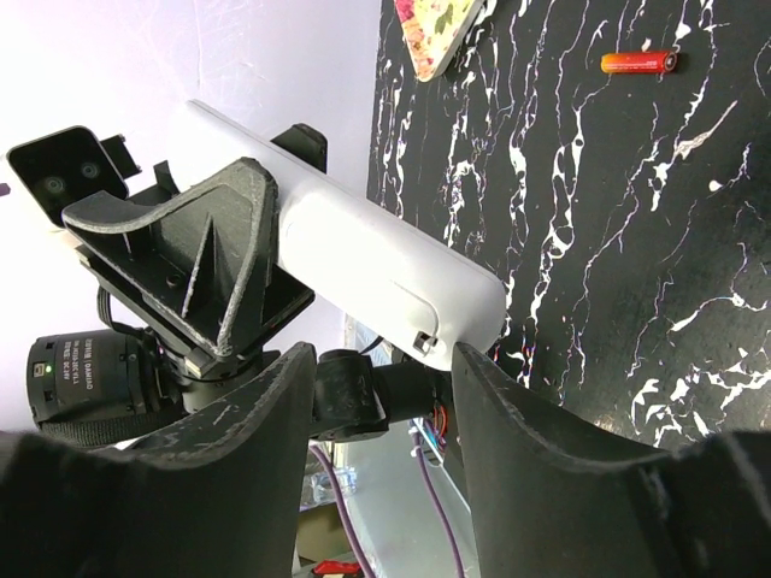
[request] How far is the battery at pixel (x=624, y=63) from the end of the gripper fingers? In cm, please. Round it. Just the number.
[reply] 23
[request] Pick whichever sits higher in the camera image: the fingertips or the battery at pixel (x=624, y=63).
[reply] the battery at pixel (x=624, y=63)
